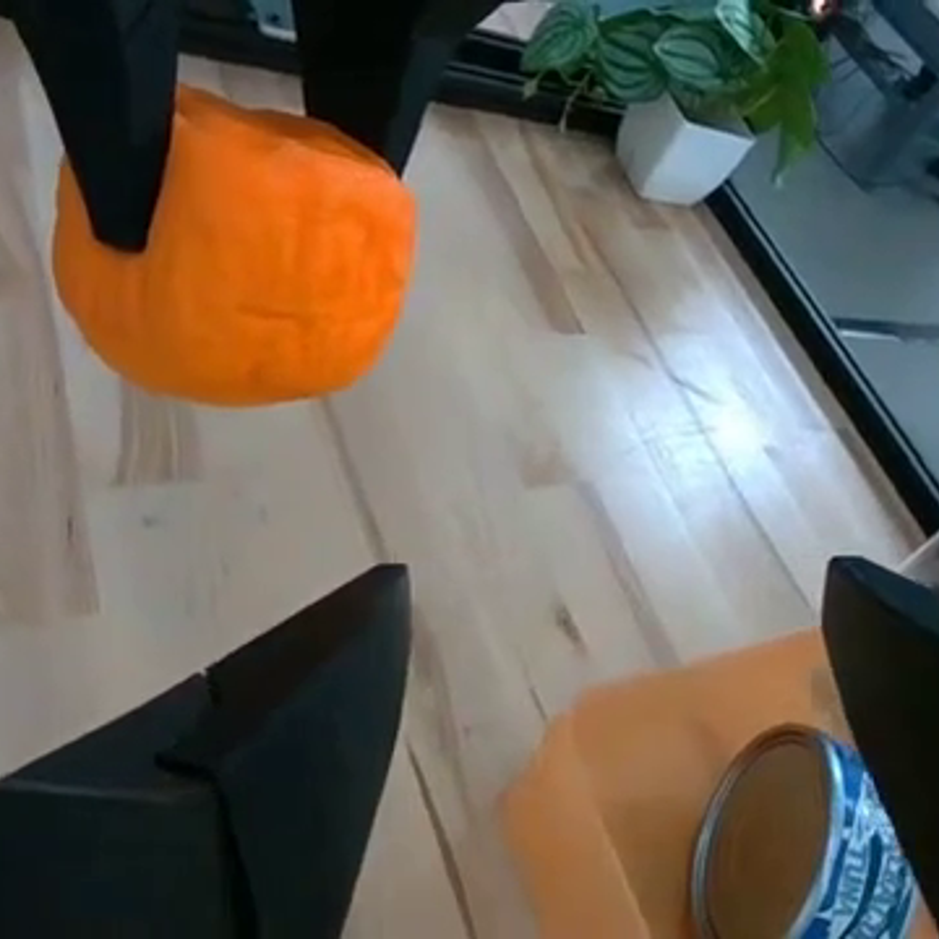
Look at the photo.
The tuna can located at (802, 875) is positioned to the gripper's right.
Aligning the fingers with the tuna can located at (802, 875), as seen in the wrist camera, takes a vertical move of 15.1 cm down.
